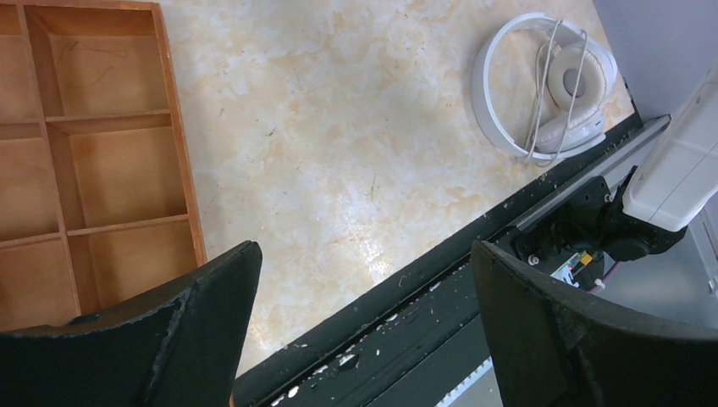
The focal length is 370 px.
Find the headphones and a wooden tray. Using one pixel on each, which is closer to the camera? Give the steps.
Headphones: pixel (582, 69), depth: about 45.7 cm
Wooden tray: pixel (78, 71), depth: about 30.4 cm
Comparison: 30.4 < 45.7
Answer: wooden tray
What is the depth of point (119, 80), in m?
0.315
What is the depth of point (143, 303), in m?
0.083
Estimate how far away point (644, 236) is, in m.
0.375
